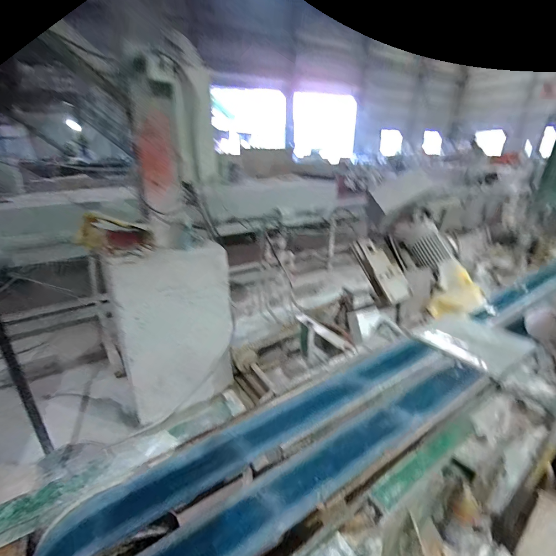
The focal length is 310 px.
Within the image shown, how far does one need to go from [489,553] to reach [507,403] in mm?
384

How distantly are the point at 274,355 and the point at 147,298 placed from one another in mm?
918

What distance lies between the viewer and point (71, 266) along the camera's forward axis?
5.423 ft

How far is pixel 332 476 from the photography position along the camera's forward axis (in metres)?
0.651

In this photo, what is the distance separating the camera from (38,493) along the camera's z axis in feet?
2.019

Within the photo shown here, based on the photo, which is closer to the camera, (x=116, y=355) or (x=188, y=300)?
(x=188, y=300)

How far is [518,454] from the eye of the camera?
3.458 ft

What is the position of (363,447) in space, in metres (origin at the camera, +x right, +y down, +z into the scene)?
(0.197, 0.392, 0.714)

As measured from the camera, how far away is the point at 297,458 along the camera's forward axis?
0.698 metres

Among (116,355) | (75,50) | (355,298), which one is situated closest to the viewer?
(75,50)

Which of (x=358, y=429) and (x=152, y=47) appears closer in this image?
(x=358, y=429)

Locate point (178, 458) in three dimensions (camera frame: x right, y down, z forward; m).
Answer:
(-0.222, 0.401, 0.688)

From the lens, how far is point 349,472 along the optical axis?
65.9 centimetres

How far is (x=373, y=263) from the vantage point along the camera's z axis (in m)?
1.415

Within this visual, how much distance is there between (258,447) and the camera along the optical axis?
2.392ft

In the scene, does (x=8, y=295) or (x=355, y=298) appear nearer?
(x=8, y=295)

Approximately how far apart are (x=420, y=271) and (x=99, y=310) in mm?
1858

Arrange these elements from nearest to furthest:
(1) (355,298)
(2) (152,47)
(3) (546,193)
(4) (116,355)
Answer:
(2) (152,47)
(3) (546,193)
(4) (116,355)
(1) (355,298)

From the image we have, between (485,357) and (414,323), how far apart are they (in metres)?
0.280

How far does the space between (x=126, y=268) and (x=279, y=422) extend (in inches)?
33.81

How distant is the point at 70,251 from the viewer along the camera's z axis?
1554mm

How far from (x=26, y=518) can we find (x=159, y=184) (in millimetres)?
1391

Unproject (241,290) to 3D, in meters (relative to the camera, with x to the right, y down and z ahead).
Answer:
(-0.282, 0.101, 2.412)
